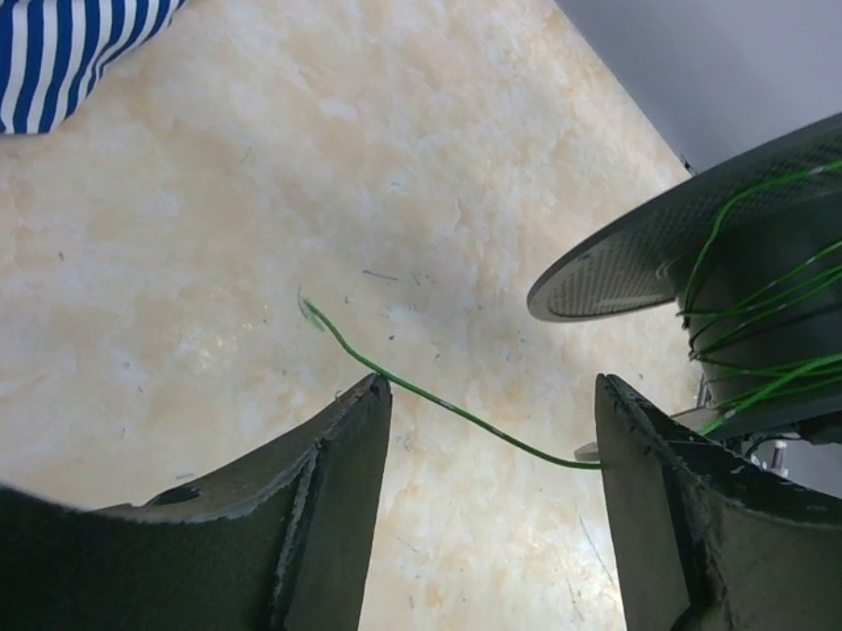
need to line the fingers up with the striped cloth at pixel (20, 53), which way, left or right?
Left
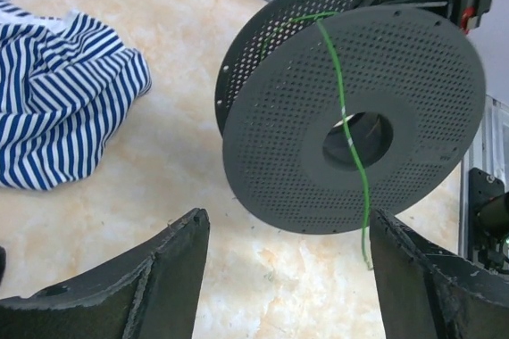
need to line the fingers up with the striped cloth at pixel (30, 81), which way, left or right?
Left
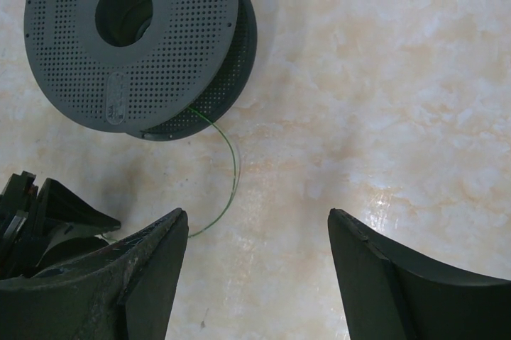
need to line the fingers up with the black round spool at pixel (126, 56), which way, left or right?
Left
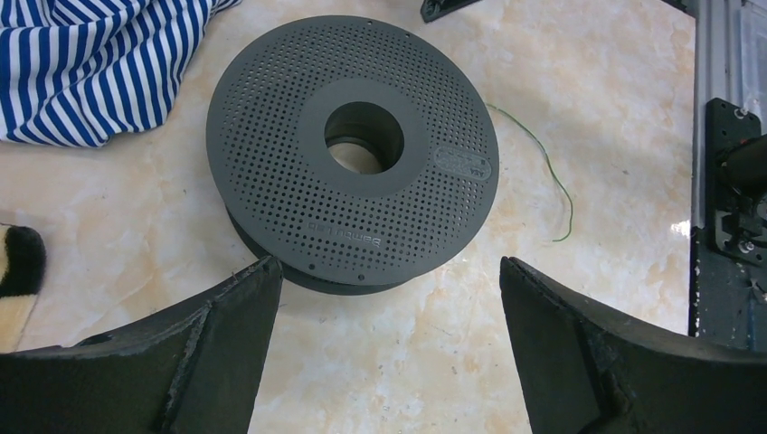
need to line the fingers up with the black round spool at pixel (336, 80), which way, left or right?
Left
